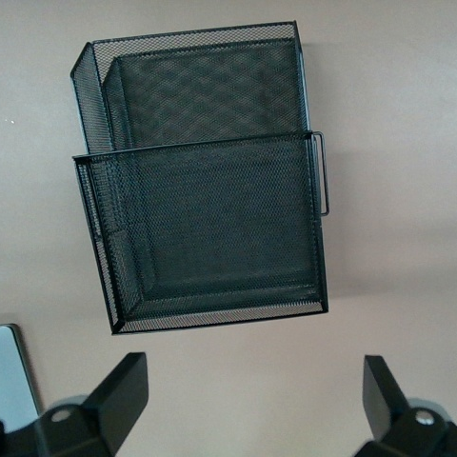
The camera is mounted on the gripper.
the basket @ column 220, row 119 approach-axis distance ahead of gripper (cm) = 37.3
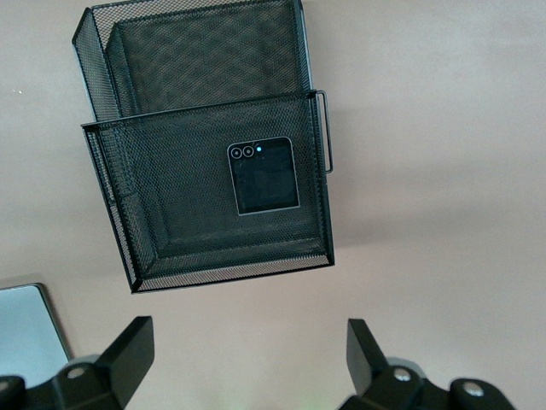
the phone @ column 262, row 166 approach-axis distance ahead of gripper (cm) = 21.2
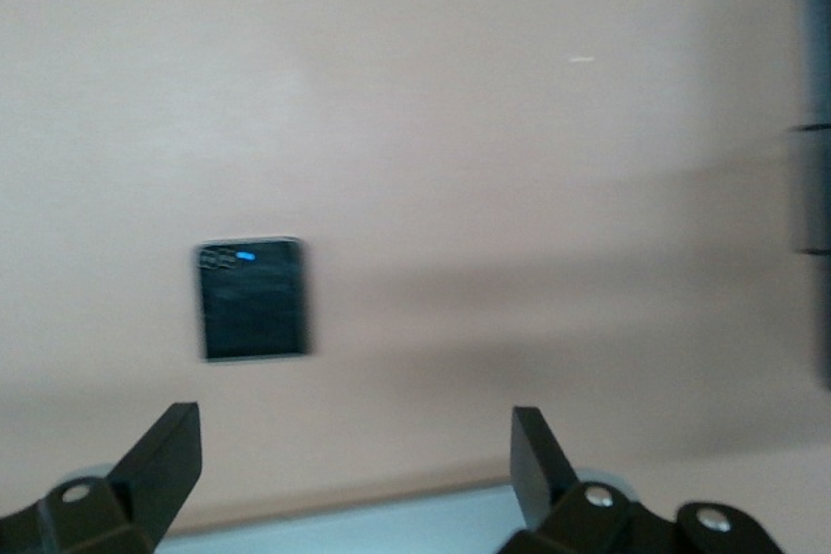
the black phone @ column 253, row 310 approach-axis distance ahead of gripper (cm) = 20.5
